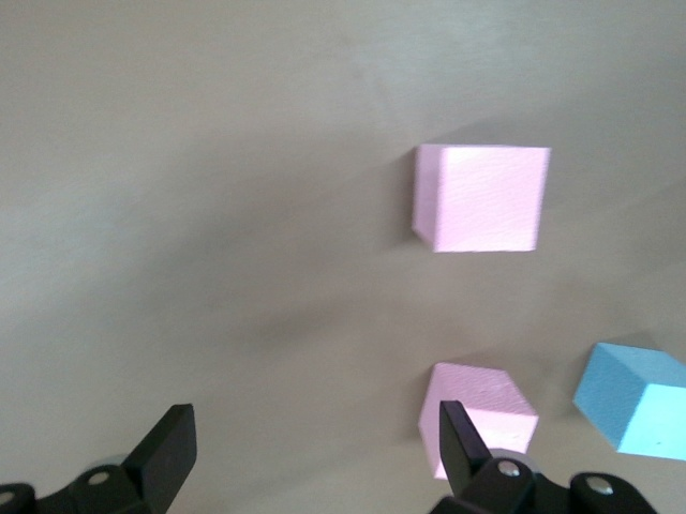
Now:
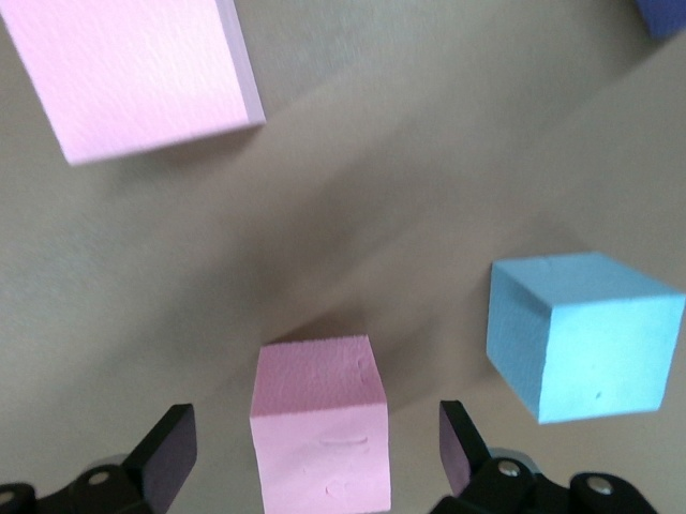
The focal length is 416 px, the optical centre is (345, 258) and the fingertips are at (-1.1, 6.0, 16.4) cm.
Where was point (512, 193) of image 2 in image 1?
[621, 304]
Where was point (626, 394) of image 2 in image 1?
[676, 447]
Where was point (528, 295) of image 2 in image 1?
[627, 370]
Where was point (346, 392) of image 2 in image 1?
[504, 404]
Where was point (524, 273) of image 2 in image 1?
[620, 355]
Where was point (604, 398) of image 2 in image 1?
[661, 446]
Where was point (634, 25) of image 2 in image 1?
out of view
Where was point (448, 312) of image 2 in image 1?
[557, 368]
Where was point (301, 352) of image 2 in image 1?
[467, 372]
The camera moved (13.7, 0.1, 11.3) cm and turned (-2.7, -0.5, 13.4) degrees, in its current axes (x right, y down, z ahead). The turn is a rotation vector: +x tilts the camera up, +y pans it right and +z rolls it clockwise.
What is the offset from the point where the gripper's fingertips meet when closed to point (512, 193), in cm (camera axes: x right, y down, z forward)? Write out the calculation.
Match in image 1: (621, 304)
Lens distortion: small
Without the rotation = (621, 304) rotated by (2.7, 0.5, -13.4) degrees = (627, 219)
Parallax in x = 627 - 512 = 115 px
Pixels from centre = 627 - 345 = 282 px
Depth = (focal length * move right - pixels from centre * move ahead) / parallax = (416 * 13.7 - 282 * 11.3) / 115 = (5699.2 - 3186.6) / 115 = 2512.6 / 115 = 21.8 cm
Right of the camera = (x - centre x) * depth / focal length = (512 - 345) * 21.8 / 416 = 8.8 cm
Down from the camera = (y - centre y) * depth / focal length = (193 - 258) * 21.8 / 416 = -3.4 cm
Offset = (right, down, depth) - fingertips = (8.8, -3.4, 21.8) - (-1.1, 6.0, 16.4) = (9.9, -9.4, 5.4) cm
Between the fingers? no
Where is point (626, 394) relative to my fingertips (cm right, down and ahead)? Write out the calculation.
Match in image 1: (676, 447)
Lens distortion: small
Without the rotation = (676, 447) rotated by (2.7, 0.5, -13.4) degrees = (709, 344)
Parallax in x = 709 - 626 = 83 px
Pixels from centre = 709 - 345 = 364 px
Depth = (focal length * move right - pixels from centre * move ahead) / parallax = (416 * 13.7 - 364 * 11.3) / 83 = (5699.2 - 4113.2) / 83 = 1586 / 83 = 19.1 cm
Right of the camera: about 13.0 cm
Down from the camera: about 6.4 cm
Offset = (right, down, depth) - fingertips = (13.0, 6.4, 19.1) - (-1.1, 6.0, 16.4) = (14.1, 0.4, 2.7) cm
Between the fingers? no
